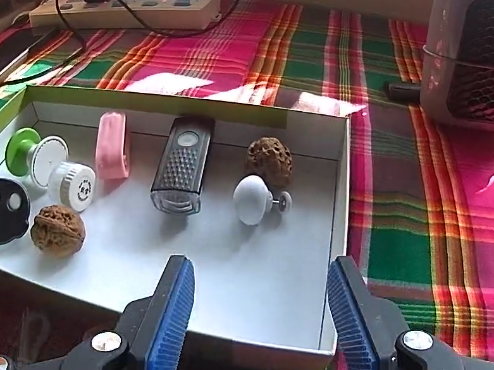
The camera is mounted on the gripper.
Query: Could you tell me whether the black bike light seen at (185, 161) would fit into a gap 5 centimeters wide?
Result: yes
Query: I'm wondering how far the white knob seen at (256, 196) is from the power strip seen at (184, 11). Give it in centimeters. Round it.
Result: They're about 29 centimeters apart.
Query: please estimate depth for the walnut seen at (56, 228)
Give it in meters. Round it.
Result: The depth is 0.18 meters.
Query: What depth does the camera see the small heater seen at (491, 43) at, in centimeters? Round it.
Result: Looks like 23 centimeters.
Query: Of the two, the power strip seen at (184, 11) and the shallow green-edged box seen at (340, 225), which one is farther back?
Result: The power strip, I'd say.
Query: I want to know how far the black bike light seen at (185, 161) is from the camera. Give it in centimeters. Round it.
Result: The camera is 22 centimeters from the black bike light seen at (185, 161).
